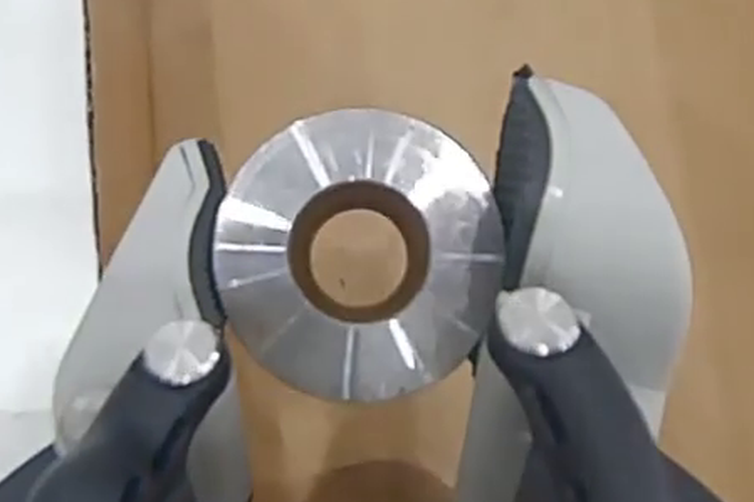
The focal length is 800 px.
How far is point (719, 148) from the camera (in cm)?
24.2
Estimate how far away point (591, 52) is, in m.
0.246
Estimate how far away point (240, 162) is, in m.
0.229
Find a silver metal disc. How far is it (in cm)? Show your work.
Position in the image: (418, 324)
Endpoints: (359, 109), (359, 402)
Apparent size = 402 - 109 = 293 px
Actual size: about 4.0 cm
Distance from the camera = focal length * actual size / apparent size = 800 * 4.0 / 293 = 10.9 cm
